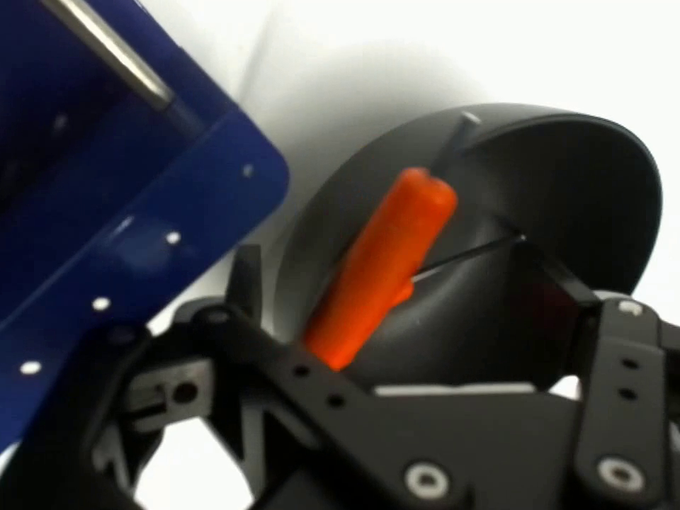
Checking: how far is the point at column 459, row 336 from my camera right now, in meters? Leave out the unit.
0.298
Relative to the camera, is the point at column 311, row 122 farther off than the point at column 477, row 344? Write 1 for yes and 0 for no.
0
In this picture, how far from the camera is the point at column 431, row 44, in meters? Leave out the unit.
0.231
